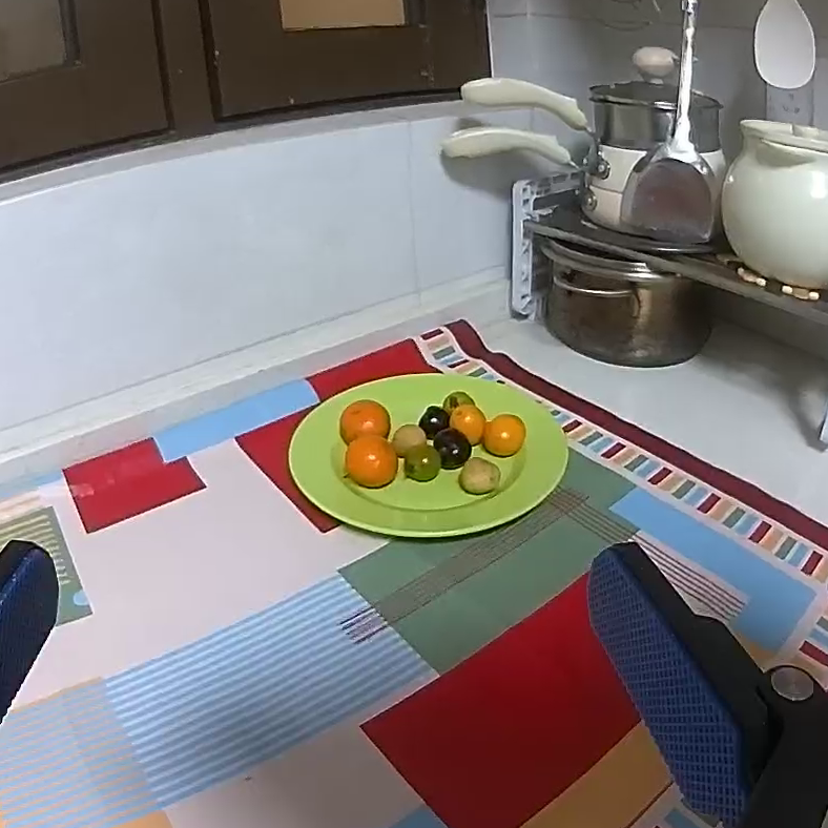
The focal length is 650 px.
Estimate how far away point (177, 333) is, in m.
0.56
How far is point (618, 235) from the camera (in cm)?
58.6
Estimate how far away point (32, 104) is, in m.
0.48
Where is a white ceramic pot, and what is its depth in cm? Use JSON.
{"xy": [800, 207], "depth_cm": 40.3}
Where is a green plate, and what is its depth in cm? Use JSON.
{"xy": [409, 505], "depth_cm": 45.9}
